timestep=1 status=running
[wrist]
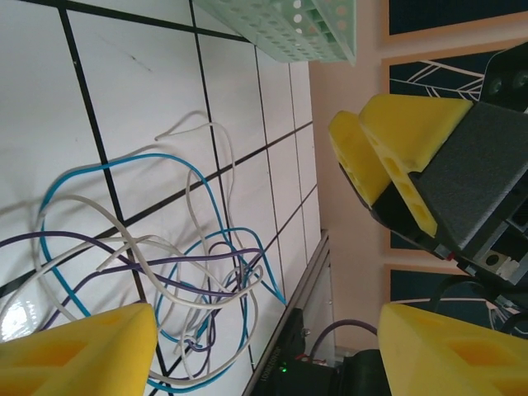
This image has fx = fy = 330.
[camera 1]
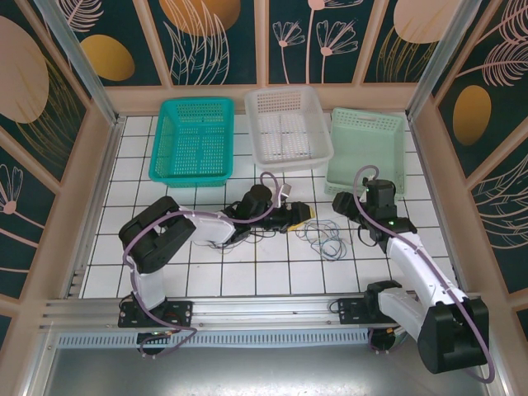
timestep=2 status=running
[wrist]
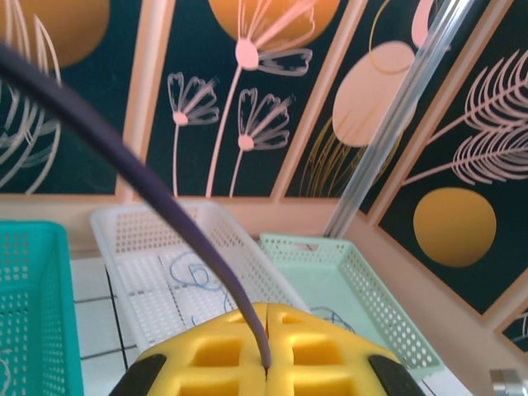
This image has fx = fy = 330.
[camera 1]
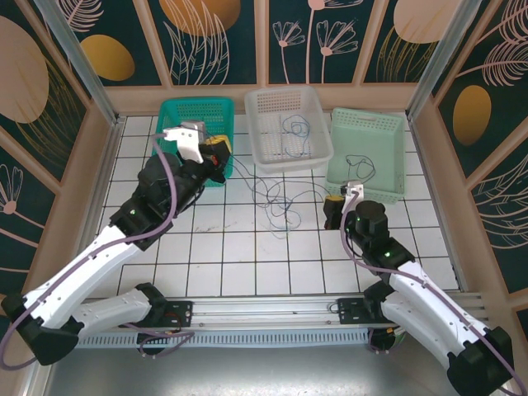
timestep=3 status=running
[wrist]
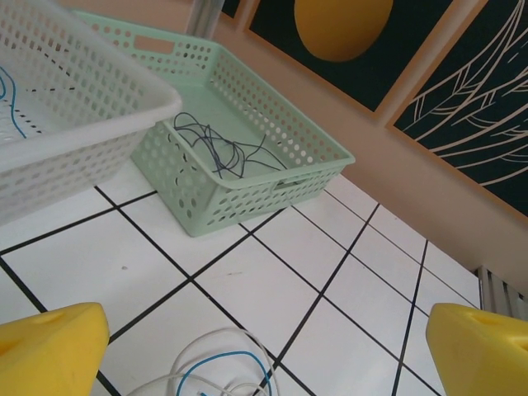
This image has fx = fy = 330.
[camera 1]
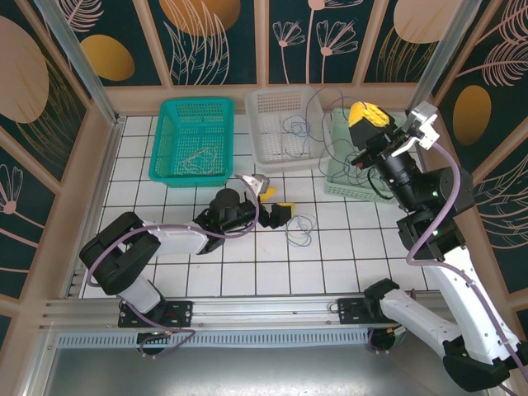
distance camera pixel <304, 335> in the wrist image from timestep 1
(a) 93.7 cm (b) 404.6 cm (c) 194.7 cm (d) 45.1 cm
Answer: (d)
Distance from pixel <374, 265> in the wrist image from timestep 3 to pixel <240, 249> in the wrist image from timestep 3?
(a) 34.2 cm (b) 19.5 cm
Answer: (b)
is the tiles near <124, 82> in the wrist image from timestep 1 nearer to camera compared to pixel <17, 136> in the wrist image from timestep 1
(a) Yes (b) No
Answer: (b)
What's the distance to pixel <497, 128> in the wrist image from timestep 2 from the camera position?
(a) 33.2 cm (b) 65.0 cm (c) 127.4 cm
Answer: (b)
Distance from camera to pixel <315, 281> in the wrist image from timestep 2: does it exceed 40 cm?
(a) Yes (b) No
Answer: (a)
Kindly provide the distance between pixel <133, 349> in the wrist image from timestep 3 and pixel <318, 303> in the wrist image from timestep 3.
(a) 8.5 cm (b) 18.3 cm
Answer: (b)
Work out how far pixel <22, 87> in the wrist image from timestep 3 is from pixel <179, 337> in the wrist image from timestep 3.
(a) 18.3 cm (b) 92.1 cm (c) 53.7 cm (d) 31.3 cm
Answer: (d)
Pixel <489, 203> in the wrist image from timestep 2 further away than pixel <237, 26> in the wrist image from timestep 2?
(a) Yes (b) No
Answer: (a)
